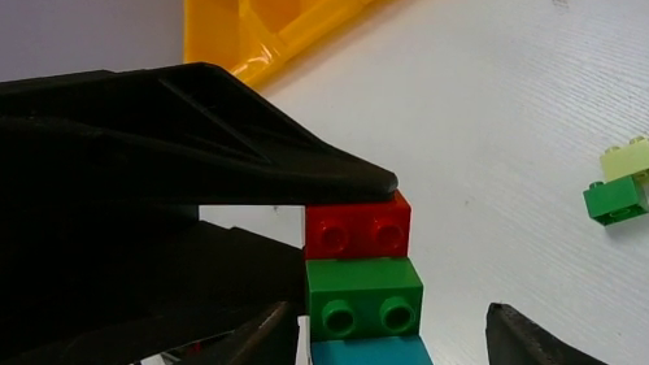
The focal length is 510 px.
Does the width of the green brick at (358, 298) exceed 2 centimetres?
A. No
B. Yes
B
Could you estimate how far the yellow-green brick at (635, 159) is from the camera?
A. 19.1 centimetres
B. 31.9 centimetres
B
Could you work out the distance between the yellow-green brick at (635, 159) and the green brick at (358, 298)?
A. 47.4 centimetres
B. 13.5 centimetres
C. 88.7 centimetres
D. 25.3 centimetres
D
